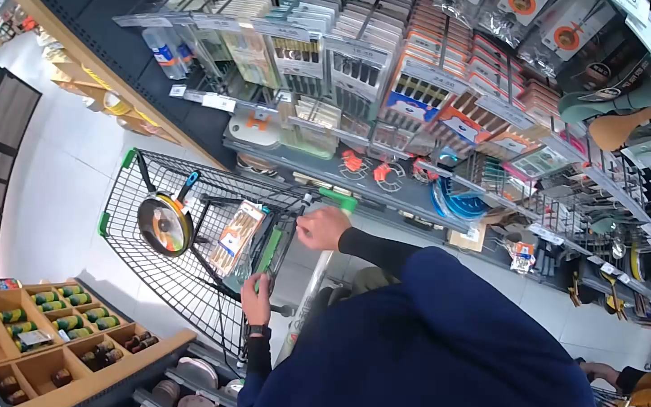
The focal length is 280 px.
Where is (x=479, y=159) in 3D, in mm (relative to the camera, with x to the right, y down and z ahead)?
(524, -156, 840)

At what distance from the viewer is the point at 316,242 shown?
562 millimetres

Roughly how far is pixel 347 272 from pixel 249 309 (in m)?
1.008

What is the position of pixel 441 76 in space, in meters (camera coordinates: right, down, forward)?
(0.168, -0.189, 0.352)

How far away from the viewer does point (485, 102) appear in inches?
14.11

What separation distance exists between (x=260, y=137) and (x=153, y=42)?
2.306ft

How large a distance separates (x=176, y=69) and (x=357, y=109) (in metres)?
0.538

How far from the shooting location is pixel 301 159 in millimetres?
1201

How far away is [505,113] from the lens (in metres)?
0.354

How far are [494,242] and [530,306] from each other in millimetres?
815

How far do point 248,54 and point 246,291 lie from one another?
1.804 feet

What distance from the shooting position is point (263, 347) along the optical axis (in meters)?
0.534

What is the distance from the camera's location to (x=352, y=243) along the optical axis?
55.2 cm

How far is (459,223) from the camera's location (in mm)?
1169

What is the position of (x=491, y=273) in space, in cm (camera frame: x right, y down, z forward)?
(102.3, 42.9, 146.1)

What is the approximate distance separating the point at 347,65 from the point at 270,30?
0.167 m

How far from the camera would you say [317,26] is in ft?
1.420

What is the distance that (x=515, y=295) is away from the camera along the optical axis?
153.6 centimetres
